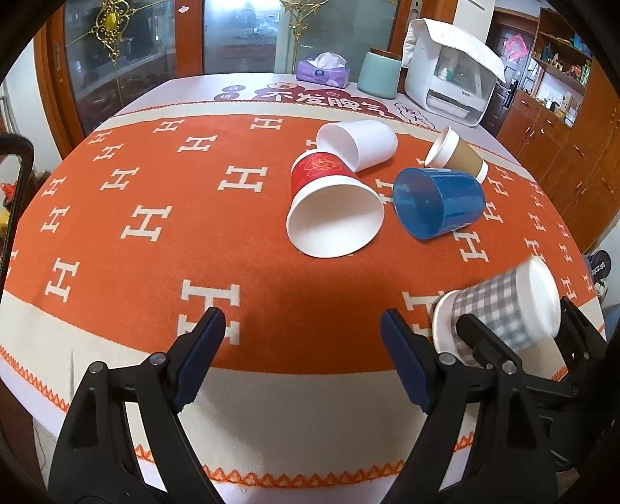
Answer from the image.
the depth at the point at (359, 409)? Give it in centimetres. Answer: 12.6 centimetres.
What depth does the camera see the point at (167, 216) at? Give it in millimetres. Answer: 206 millimetres.
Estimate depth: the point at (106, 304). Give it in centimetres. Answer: 14.2 centimetres.
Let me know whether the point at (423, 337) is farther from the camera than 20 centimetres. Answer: No.
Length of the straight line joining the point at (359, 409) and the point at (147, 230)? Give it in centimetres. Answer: 23.2 centimetres.
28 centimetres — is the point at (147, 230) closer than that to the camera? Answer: Yes.
